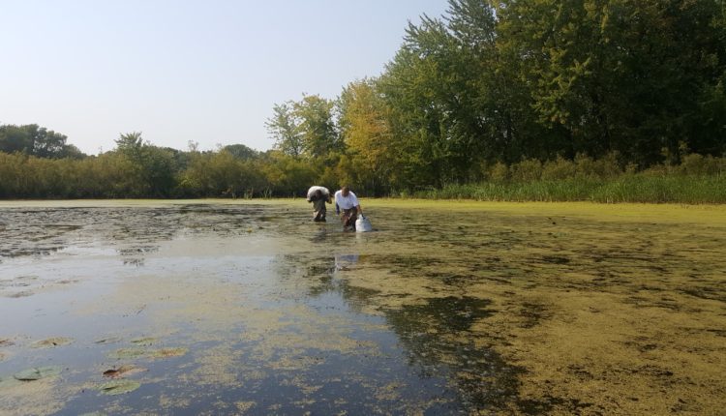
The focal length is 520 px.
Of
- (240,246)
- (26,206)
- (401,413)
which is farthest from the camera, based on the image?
(26,206)

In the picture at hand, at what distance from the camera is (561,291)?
379 cm

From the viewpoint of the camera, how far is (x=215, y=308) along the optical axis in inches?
133

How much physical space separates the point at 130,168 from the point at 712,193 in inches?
1117

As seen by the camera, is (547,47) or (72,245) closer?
(72,245)

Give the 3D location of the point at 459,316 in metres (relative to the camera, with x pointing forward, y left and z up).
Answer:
(3.10, -0.57, -0.65)

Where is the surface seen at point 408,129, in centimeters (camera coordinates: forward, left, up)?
(2770, -244, 418)

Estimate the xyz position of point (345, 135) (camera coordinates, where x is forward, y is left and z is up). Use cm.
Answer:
(3161, 108, 436)

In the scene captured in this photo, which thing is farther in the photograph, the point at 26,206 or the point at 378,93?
the point at 378,93

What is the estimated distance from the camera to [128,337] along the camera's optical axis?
2736 millimetres

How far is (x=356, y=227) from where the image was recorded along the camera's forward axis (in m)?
8.70

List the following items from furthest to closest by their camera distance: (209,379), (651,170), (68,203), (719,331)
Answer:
1. (68,203)
2. (651,170)
3. (719,331)
4. (209,379)

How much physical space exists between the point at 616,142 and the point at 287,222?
1992 cm

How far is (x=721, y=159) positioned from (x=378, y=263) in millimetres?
15261

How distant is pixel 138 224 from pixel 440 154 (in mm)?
17565

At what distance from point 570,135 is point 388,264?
23.1 metres

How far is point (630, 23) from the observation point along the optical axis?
23.6 metres

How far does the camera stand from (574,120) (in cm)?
2412

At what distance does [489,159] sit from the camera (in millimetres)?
25578

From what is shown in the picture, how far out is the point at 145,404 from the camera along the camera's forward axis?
1.87 meters

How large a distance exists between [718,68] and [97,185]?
3253cm

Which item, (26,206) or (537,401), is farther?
(26,206)

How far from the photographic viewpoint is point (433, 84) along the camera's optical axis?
25.3 meters
